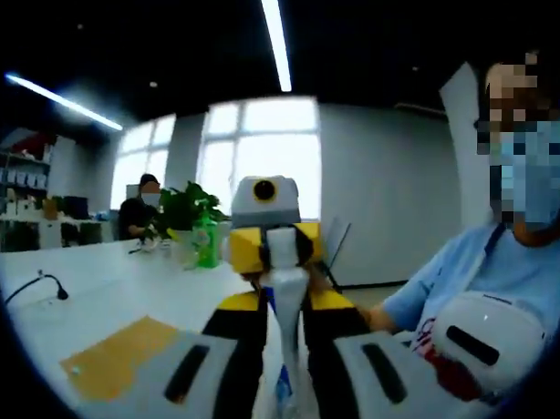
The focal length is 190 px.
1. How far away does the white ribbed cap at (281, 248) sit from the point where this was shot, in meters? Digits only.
0.089
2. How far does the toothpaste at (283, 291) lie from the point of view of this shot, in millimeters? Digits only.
93
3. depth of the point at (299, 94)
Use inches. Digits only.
96.3
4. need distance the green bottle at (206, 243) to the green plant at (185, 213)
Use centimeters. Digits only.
24.1
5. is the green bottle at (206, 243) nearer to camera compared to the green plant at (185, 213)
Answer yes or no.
Yes.
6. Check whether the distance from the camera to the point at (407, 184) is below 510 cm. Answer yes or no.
Yes.
